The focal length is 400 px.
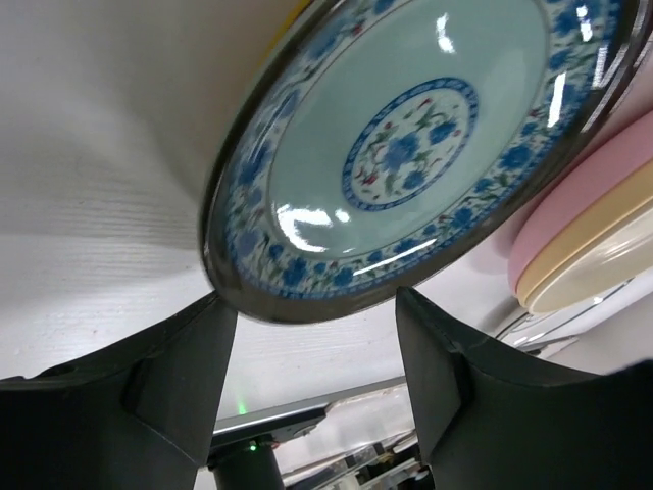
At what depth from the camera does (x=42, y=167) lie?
0.327 ft

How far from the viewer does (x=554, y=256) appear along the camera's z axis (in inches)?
8.18

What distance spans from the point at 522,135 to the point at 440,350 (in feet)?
0.349

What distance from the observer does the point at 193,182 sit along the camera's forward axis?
0.123 m

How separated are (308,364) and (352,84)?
0.250 m

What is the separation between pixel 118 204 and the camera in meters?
0.118

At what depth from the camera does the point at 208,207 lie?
3.94 inches

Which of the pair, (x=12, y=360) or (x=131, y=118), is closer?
(x=131, y=118)

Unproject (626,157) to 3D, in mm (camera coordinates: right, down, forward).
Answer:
(137, -43, 181)

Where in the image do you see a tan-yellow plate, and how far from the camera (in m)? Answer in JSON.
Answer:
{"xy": [602, 260], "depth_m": 0.320}

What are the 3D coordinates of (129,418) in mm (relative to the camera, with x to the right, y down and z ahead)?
(-35, 29, 70)

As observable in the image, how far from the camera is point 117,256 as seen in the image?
135 millimetres

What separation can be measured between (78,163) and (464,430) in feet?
0.362

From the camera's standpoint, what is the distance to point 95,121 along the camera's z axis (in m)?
0.096

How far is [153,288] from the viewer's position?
15.6cm

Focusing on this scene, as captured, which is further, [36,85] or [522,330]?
[522,330]

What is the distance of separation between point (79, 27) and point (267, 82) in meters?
0.039

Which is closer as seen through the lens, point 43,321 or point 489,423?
point 489,423

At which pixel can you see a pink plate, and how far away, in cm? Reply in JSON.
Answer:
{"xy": [571, 197], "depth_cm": 20.0}
